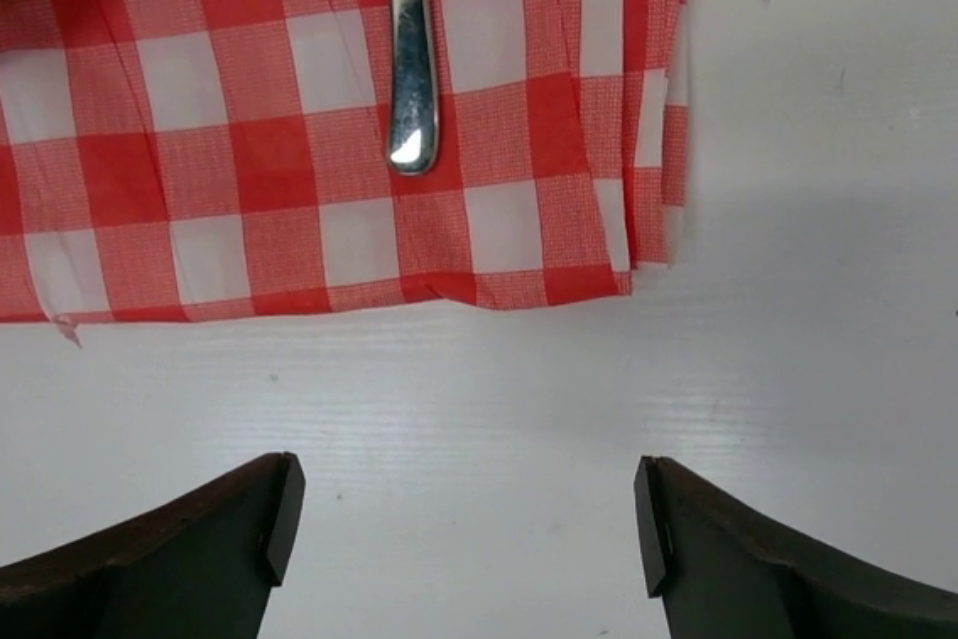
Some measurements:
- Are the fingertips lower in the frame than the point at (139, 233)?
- Yes
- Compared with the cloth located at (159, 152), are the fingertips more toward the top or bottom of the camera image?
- Bottom
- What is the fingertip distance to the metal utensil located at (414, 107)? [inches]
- 5.5 inches
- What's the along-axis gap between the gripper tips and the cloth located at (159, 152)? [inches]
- 5.4 inches
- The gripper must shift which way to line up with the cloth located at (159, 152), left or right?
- Left
